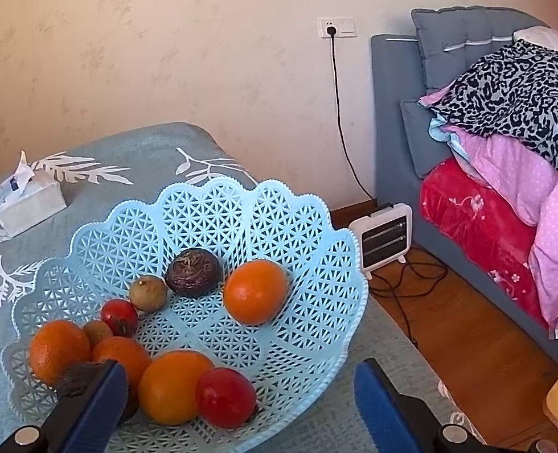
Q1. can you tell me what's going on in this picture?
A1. a gripper is reaching toward a light blue basket of mixed fruit on a table, with a pile of clothes and bedding on a grey sofa or bed in the background.

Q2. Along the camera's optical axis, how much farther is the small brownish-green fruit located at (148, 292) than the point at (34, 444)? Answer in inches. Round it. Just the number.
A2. 7

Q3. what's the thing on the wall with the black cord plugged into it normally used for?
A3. it's a wall outlet, used to supply electricity to plugged-in devices.

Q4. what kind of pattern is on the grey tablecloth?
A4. white leafy branches

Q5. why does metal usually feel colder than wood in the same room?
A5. metal conducts heat away from your skin faster than wood does.

